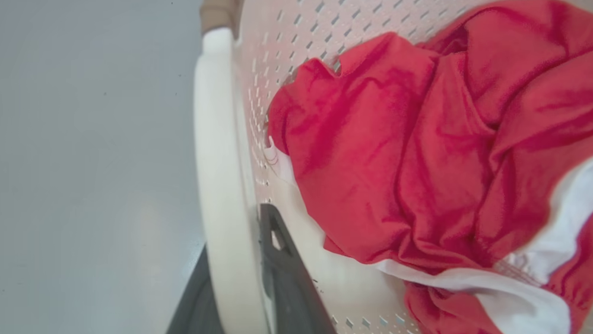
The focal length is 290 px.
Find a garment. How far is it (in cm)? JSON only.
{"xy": [452, 141], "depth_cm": 16.7}
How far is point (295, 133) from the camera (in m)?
0.191
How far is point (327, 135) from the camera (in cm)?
19.0
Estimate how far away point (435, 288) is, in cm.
15.6
